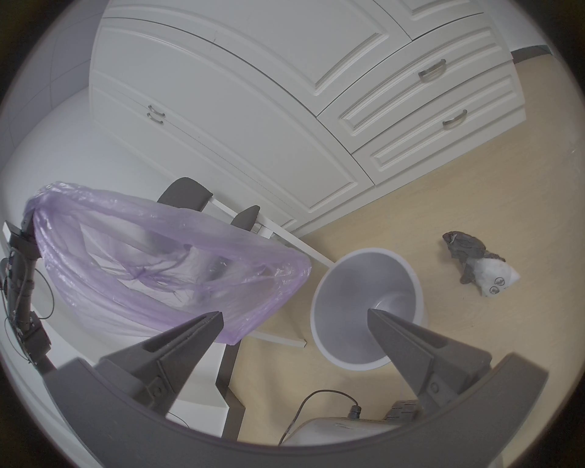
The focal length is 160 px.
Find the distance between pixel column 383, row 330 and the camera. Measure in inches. about 2.9in
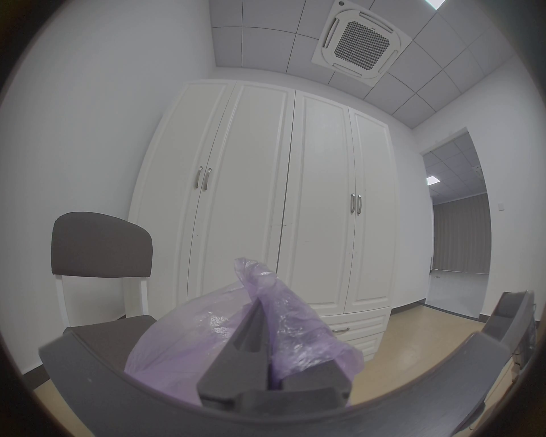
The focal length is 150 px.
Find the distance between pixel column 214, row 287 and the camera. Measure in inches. about 23.7in
